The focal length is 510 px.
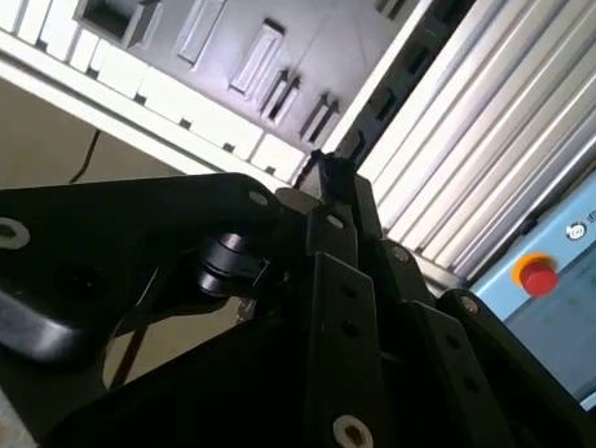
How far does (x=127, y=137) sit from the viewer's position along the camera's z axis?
1.385 feet

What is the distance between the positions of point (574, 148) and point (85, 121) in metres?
0.407

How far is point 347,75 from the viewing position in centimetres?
38.9

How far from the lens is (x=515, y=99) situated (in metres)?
0.405

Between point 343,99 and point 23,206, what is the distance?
34.3cm

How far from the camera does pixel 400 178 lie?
1.446ft

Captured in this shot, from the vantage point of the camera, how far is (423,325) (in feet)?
0.303

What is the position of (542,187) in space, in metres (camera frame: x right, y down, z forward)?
(0.217, -0.033, 0.442)

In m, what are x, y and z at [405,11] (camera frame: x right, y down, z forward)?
(0.074, -0.147, 0.347)

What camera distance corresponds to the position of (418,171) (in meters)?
0.436

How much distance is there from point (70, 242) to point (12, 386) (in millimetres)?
21

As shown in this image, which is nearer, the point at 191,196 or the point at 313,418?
the point at 313,418

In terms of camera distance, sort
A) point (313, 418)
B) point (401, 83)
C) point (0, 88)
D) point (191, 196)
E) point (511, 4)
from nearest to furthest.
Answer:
point (313, 418), point (191, 196), point (401, 83), point (511, 4), point (0, 88)

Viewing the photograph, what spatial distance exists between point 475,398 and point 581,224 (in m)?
0.395

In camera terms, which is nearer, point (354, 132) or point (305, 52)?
point (354, 132)

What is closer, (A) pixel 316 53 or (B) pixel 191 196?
(B) pixel 191 196

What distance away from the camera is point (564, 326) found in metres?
0.474

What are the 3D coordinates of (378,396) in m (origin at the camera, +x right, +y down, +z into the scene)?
(0.011, 0.024, 0.071)

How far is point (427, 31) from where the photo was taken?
155 mm

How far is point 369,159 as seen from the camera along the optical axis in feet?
1.422

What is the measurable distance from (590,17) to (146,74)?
342 mm

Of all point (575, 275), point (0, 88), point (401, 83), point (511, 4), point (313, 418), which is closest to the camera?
point (313, 418)

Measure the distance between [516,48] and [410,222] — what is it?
16.8 cm
